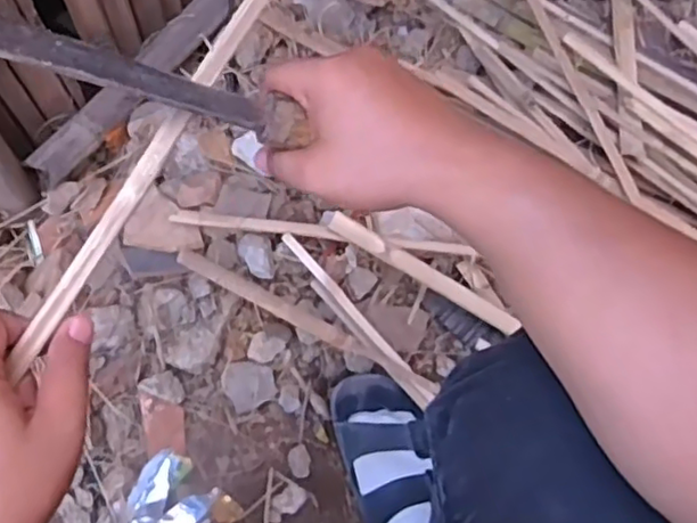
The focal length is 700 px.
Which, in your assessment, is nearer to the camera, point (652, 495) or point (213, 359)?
point (652, 495)

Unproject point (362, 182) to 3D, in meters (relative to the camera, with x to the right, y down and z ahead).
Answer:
(0.005, -0.042, 0.374)

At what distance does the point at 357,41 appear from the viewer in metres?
0.93

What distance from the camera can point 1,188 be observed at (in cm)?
69.6

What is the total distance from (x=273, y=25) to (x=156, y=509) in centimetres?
57.5

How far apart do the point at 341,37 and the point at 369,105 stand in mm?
585

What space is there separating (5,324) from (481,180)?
0.24 meters

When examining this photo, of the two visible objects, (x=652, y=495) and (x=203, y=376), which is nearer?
(x=652, y=495)

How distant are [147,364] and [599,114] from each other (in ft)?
1.89

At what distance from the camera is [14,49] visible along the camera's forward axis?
0.33 meters

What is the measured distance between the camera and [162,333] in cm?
74.4

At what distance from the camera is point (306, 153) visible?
0.38 metres

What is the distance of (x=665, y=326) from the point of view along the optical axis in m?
0.33

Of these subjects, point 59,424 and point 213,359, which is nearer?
point 59,424

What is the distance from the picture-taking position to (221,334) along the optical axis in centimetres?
76.6

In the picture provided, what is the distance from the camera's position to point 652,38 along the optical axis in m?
0.90

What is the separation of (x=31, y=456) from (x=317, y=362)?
0.50 metres

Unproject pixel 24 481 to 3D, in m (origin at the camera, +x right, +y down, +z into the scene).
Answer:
(-0.145, 0.097, 0.303)

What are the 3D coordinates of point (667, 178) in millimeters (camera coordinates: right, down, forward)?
(342, -95, 828)

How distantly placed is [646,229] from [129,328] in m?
0.55

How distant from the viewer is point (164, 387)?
72.6 centimetres
